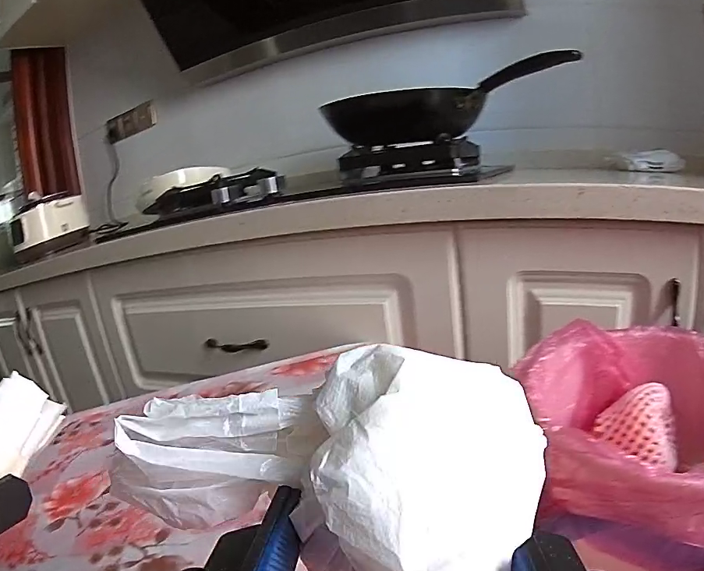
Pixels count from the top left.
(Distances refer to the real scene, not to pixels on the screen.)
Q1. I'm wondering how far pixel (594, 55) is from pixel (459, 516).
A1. 112.4 centimetres.

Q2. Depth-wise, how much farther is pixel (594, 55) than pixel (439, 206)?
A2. 35.3 centimetres.

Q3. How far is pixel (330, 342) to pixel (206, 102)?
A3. 100.3 centimetres.

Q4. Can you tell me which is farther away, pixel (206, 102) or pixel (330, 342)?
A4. Pixel (206, 102).

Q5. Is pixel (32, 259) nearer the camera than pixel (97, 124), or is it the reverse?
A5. Pixel (32, 259).

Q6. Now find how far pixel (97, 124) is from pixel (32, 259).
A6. 56.8 centimetres.

